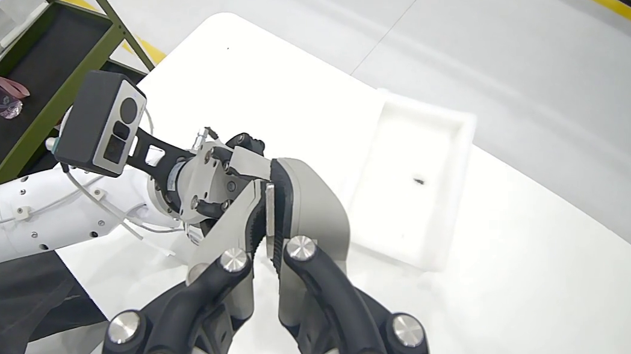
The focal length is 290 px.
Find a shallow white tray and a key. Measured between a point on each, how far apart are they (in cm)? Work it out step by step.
Shallow white tray: pixel (444, 137), depth ~ 45.6 cm
Key: pixel (271, 214), depth ~ 11.6 cm
Difference across the image ~ 29.4 cm
Depth difference = 45.6 - 11.6 = 34.0 cm
Distance = sqrt(difference across the image**2 + depth difference**2) = sqrt(29.4**2 + 34.0**2) = 44.9 cm
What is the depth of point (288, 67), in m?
0.572
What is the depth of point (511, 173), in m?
0.439
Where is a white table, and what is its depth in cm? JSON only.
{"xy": [534, 265], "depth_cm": 39.1}
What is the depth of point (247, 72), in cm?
58.4
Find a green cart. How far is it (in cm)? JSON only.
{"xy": [21, 85], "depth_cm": 88.2}
